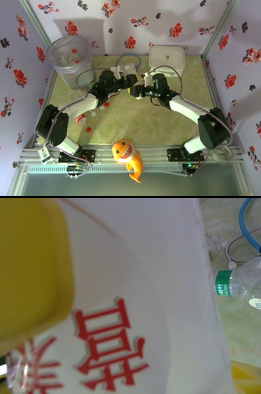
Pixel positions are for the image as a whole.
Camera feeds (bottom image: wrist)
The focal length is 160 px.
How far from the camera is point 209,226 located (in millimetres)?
353

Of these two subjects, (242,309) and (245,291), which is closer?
(245,291)

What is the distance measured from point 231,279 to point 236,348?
9.6cm

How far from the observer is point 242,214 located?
0.295 metres

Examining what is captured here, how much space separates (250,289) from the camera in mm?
198

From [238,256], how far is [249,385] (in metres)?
0.283

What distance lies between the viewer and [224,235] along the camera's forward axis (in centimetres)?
31.8

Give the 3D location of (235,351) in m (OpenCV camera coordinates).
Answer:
(0.144, 0.076, 0.217)

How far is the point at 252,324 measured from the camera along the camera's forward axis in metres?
0.219

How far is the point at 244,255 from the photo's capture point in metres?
0.269

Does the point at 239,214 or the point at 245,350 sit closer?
the point at 245,350

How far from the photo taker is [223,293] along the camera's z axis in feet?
0.762

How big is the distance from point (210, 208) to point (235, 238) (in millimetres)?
134

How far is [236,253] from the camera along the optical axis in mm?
281

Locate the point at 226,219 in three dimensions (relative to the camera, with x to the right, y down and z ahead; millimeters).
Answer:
(201, -163, 334)

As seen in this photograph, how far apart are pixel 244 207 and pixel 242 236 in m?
0.065

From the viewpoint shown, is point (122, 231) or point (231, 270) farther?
point (231, 270)
